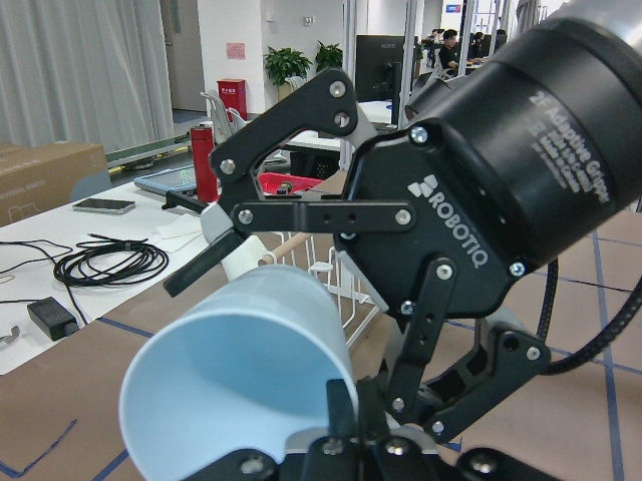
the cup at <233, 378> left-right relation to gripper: left
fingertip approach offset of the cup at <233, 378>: 1.9 inches
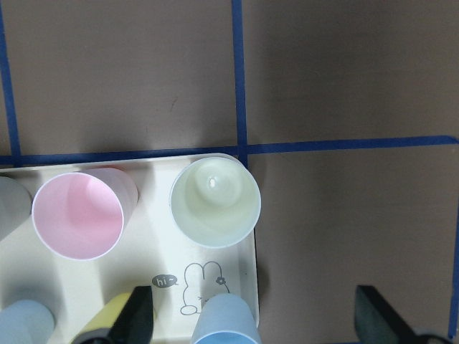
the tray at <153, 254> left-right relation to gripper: left
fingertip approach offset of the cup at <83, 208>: 6.9 inches
